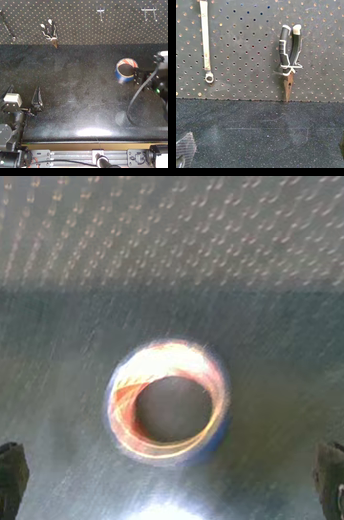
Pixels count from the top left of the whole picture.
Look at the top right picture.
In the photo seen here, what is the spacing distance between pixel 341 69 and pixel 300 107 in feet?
0.438

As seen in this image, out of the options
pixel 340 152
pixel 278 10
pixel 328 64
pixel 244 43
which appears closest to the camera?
pixel 340 152

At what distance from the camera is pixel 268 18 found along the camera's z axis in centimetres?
29.5

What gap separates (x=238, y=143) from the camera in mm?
265

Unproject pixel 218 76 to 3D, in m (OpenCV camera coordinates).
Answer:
(-0.092, -0.017, 0.339)

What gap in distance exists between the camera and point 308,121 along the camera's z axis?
327 millimetres

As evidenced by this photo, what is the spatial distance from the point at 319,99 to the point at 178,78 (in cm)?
33.9

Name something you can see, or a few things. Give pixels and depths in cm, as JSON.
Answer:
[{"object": "wrench", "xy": [205, 37], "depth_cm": 29.8}]

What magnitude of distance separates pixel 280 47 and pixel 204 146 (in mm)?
225

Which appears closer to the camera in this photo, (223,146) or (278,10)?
(223,146)

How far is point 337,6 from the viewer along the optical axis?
0.960ft

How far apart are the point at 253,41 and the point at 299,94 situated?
170 millimetres

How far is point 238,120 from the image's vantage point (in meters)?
0.311

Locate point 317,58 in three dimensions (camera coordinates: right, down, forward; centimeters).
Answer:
(12.9, -5.7, 33.8)

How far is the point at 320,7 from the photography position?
29.1 centimetres

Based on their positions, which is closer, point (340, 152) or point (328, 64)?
point (340, 152)

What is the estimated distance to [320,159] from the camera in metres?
0.249

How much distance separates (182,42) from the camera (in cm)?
30.2
